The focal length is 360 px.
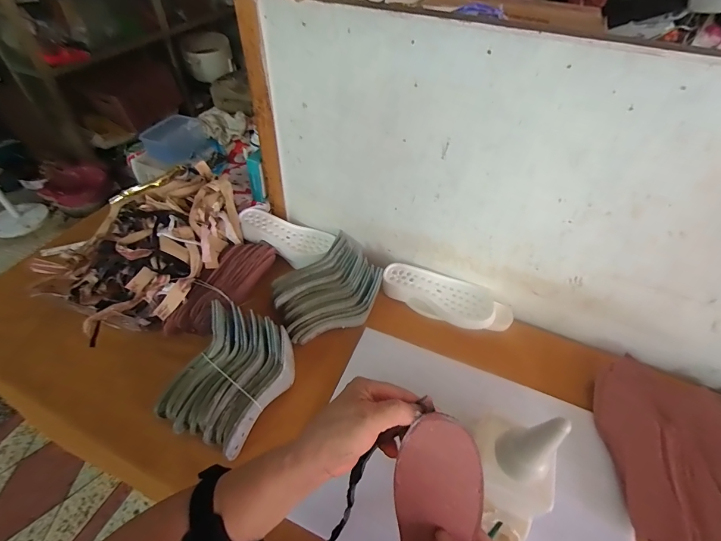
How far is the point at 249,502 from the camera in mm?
290

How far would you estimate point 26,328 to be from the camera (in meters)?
0.733

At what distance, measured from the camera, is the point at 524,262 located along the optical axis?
72.8 centimetres

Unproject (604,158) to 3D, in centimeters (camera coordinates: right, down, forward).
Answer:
(36.2, -16.7, 54.4)

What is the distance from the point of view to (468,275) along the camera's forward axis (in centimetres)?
81.2

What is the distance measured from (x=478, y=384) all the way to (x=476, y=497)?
38.4 cm

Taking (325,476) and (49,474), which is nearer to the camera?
(325,476)

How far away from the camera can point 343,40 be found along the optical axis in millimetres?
592

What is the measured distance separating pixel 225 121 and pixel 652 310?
1155 mm

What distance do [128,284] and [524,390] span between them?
74.5 centimetres

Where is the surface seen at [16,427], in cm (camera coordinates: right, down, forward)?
(-121.5, 55.3, 122.5)

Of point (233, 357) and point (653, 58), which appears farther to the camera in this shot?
point (233, 357)

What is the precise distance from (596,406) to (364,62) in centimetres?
73.5

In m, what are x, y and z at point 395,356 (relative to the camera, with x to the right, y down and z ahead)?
(0.071, 0.177, 0.734)

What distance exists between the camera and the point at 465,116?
0.581 metres

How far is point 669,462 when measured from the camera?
0.563 meters

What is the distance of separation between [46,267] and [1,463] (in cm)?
93.6

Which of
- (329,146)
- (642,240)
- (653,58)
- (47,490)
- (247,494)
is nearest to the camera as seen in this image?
(247,494)

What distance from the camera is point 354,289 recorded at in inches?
29.86

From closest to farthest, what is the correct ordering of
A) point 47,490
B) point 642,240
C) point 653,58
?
1. point 653,58
2. point 642,240
3. point 47,490

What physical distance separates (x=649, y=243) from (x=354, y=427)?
0.587m

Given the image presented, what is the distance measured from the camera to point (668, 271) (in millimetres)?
606

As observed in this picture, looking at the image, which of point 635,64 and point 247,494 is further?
point 635,64
